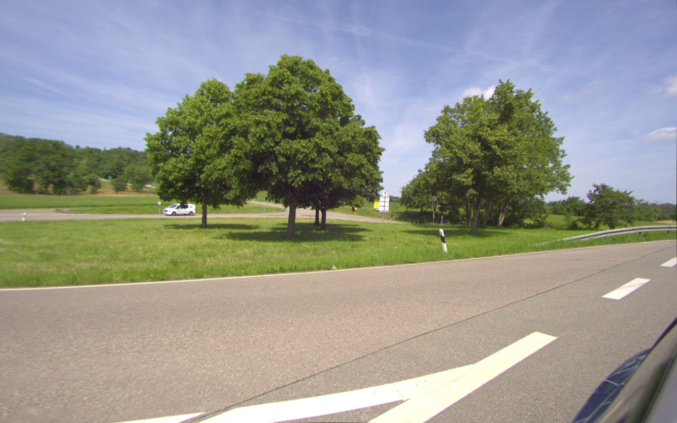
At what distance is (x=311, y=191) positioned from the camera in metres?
23.1

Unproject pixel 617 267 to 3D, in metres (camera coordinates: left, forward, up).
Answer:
(-7.52, 9.28, -1.54)

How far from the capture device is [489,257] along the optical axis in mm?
11633

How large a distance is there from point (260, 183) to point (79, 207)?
53.2m

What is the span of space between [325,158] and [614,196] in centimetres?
5798

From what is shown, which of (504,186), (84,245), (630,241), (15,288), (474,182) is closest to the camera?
(15,288)

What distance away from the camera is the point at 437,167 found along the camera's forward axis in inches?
1058

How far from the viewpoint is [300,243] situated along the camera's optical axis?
18.9 meters

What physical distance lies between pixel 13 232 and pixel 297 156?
68.8 ft

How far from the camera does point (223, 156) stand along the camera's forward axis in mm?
19880

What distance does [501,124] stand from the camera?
2547cm

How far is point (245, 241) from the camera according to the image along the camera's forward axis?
1919cm

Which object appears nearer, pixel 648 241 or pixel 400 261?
pixel 400 261

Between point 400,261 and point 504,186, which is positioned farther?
point 504,186

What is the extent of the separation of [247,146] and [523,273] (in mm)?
13009

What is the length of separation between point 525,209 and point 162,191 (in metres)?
63.8

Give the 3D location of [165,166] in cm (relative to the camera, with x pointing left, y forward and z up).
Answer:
(1401, 2910, 331)

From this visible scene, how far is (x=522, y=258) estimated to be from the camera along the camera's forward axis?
1123 cm

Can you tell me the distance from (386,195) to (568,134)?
28879mm

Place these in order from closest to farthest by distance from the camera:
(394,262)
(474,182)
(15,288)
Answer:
(15,288) < (394,262) < (474,182)

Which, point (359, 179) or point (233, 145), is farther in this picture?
point (359, 179)

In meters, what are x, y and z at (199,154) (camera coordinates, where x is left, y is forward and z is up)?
(10.82, 28.17, 4.08)

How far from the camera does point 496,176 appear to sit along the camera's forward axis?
25.2 m
